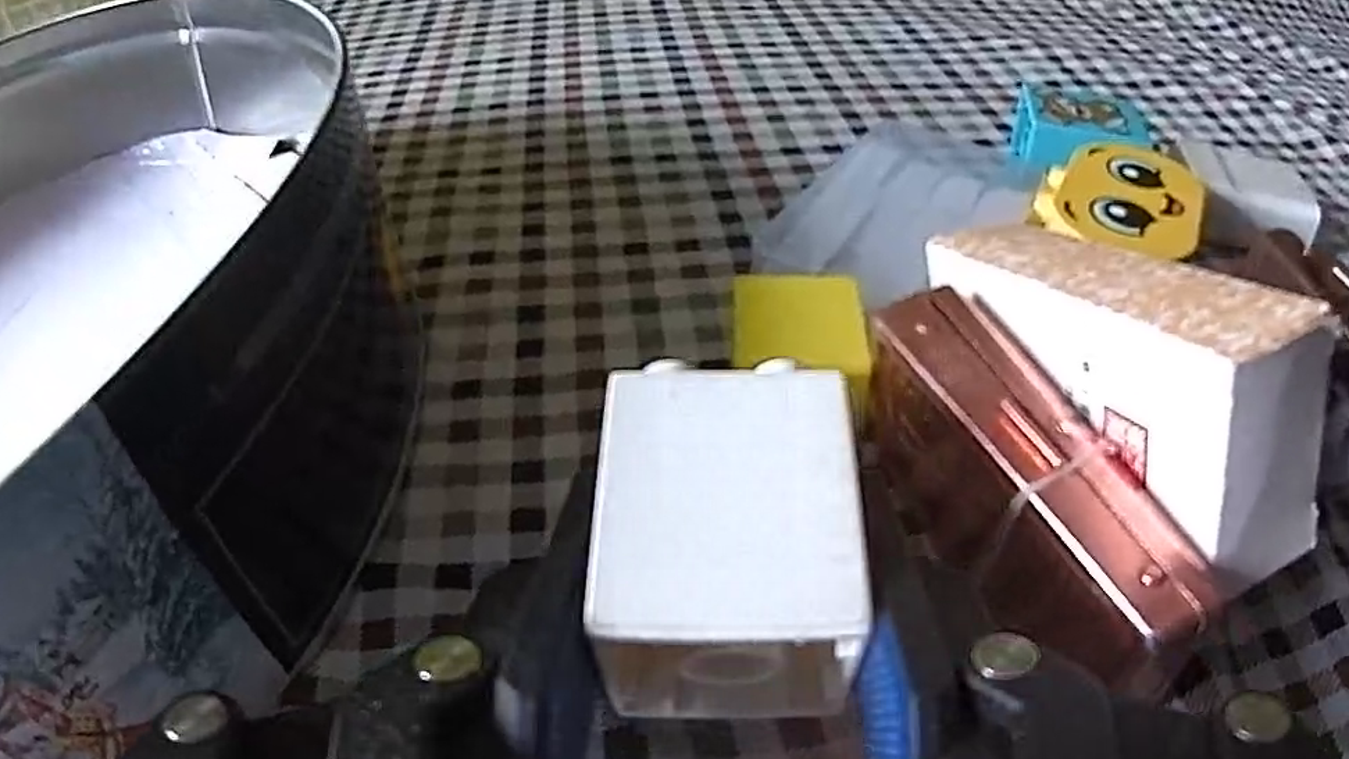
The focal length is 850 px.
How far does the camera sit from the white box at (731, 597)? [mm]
I'd estimate 89 mm.
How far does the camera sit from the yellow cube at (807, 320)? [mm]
I'd estimate 157 mm.
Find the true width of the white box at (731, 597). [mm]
Probably around 31 mm.
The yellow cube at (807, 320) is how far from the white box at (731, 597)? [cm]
Looks like 7.5 cm.
